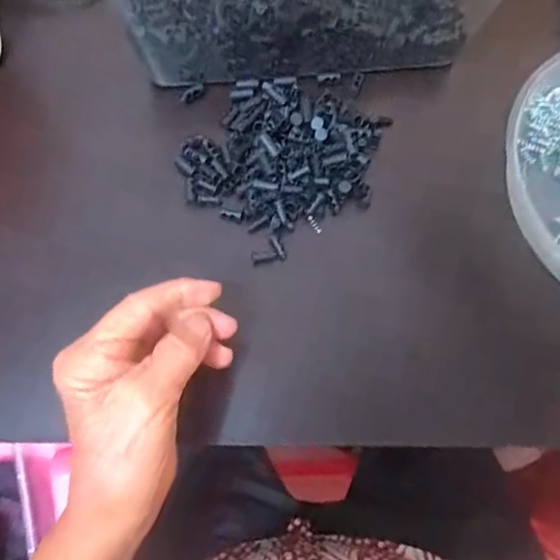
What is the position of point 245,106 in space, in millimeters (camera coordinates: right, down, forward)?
(-27, -134, 347)

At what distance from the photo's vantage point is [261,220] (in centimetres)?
31.9

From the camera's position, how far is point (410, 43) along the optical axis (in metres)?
0.347

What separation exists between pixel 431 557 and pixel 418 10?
0.455 metres

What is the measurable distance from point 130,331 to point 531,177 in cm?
30.3

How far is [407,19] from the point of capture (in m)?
0.355

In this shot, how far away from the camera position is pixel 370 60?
1.158ft

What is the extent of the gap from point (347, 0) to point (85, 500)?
0.379m

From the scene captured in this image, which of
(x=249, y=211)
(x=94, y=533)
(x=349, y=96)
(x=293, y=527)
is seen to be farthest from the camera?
(x=293, y=527)

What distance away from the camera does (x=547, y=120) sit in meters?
0.352

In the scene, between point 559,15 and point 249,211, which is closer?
point 249,211

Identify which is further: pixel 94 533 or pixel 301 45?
pixel 301 45

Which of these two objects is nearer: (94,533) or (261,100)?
(94,533)

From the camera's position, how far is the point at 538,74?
1.100 ft

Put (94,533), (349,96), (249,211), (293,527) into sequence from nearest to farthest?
(94,533) < (249,211) < (349,96) < (293,527)

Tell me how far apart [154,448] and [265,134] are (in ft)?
0.702

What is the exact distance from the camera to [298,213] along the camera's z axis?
1.054ft

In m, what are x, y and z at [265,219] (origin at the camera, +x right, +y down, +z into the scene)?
(-0.011, -0.043, 0.318)

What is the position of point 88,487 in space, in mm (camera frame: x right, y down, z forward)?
(-87, 93, 209)

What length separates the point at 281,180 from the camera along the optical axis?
0.322m

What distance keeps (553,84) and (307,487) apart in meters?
0.438

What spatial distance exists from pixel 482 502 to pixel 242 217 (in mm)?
388

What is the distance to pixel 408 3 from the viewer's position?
36.1cm
